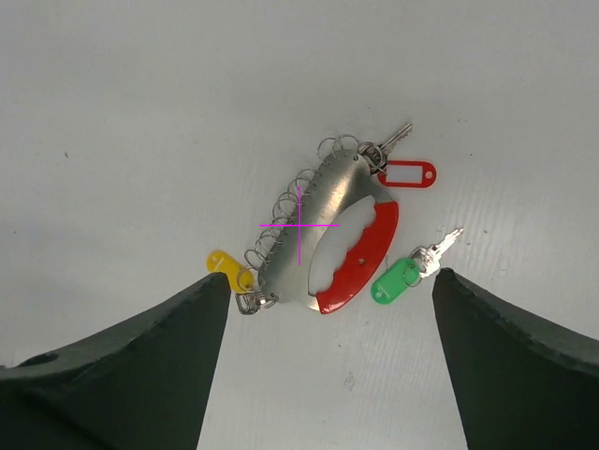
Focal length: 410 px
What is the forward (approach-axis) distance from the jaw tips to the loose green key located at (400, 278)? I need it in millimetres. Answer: 108
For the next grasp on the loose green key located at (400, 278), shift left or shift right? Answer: right
